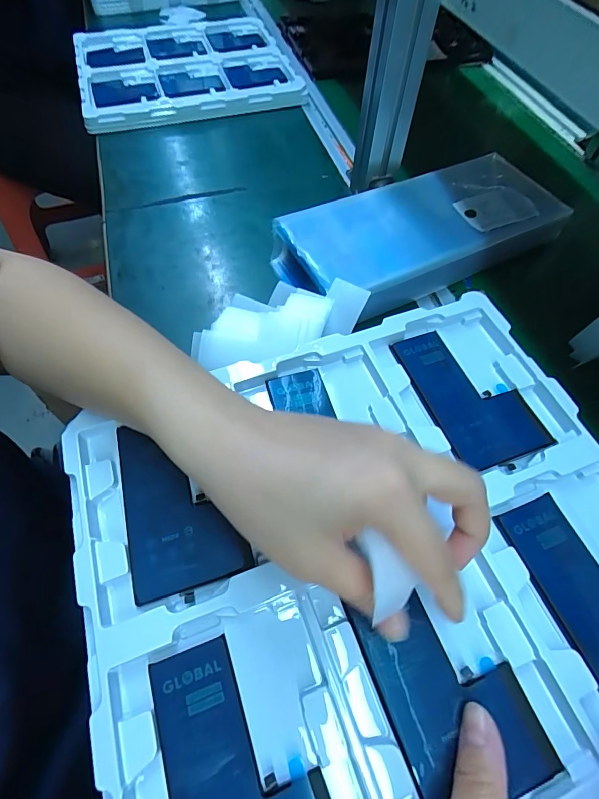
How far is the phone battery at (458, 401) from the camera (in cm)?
27.9
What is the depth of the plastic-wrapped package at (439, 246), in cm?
43.0
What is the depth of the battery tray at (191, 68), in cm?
63.3
